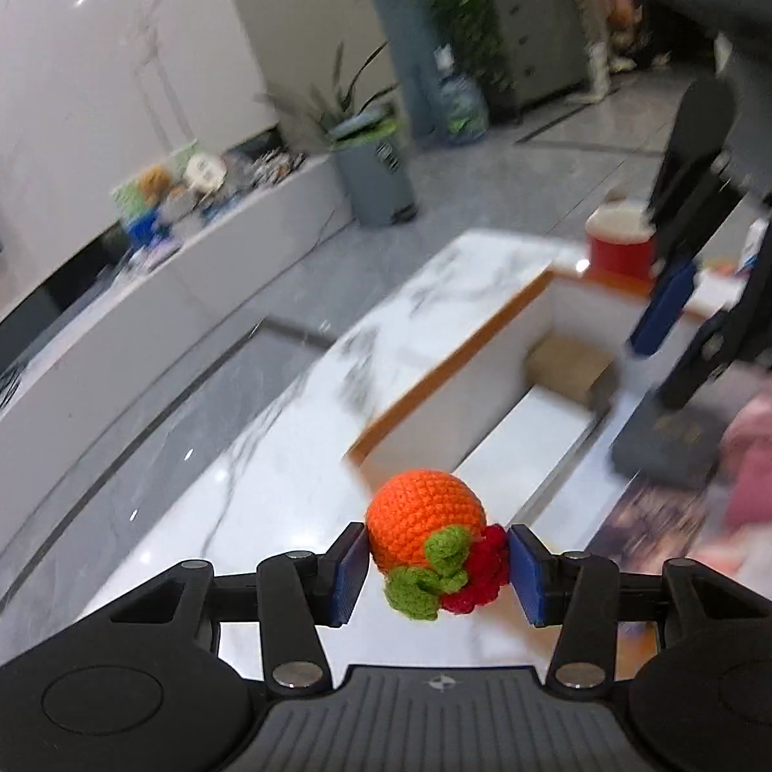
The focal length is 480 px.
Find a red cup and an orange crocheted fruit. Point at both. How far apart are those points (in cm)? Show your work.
Red cup: at (620, 234), depth ~ 36.1 cm
Orange crocheted fruit: at (423, 502), depth ~ 13.0 cm
Offset across the image ~ 23.9 cm
Depth offset = 36.1 - 13.0 = 23.1 cm
Straight-line distance = sqrt(offset across the image**2 + depth offset**2) = sqrt(23.9**2 + 23.1**2) = 33.2 cm
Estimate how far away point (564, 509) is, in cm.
30.9
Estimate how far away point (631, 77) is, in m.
2.43
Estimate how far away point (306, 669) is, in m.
0.06
